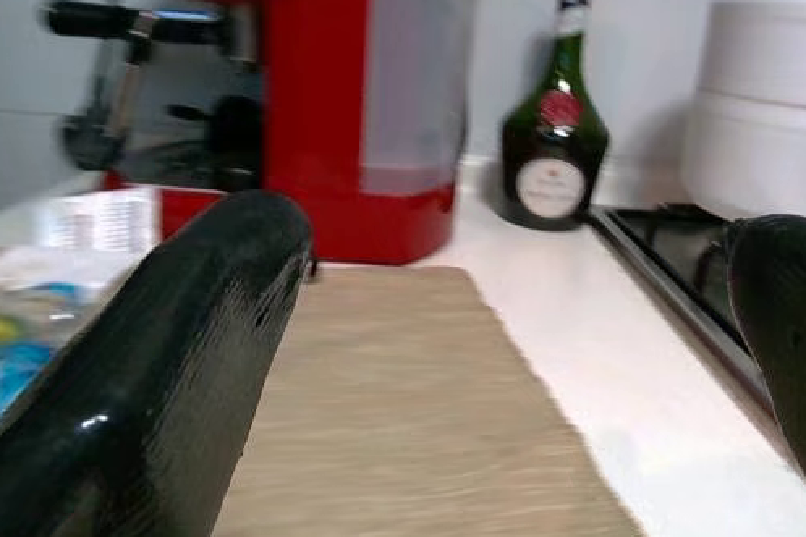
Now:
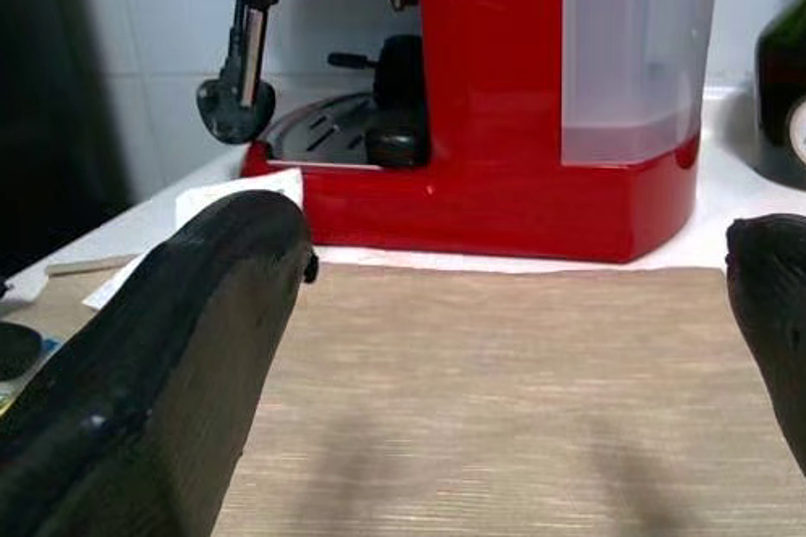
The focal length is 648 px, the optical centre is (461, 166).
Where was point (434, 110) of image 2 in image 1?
[270, 150]
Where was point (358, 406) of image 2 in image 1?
hidden
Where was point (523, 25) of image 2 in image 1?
[338, 95]
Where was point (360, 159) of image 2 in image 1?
[206, 185]
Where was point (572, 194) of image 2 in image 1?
[366, 214]
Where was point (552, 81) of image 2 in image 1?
[356, 135]
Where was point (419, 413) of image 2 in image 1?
hidden
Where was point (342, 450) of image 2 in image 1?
hidden
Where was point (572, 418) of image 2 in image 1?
[359, 338]
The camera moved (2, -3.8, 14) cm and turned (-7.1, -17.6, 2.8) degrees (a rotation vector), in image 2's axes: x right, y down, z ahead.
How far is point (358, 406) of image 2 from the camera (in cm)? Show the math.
In image 1: hidden, so can't triangulate
Depth by eye ≈ 23.3 cm
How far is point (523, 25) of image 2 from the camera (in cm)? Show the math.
In image 1: (338, 95)
Lens distortion: small
Without the rotation = (338, 95) rotated by (7.1, 17.6, -2.8) degrees = (533, 14)
Parallax in y = 14 − 25 = -11 px
Pixels from centre = 14 − 166 = -152 px
Depth = (focal length × move down − pixels from centre × move ahead) ÷ parallax = (648 × (-3.8) − (-152) × 14) ÷ (-11) = (-2462.4 − (-2128)) ÷ (-11) = -334.4 ÷ (-11) = 30.4 cm
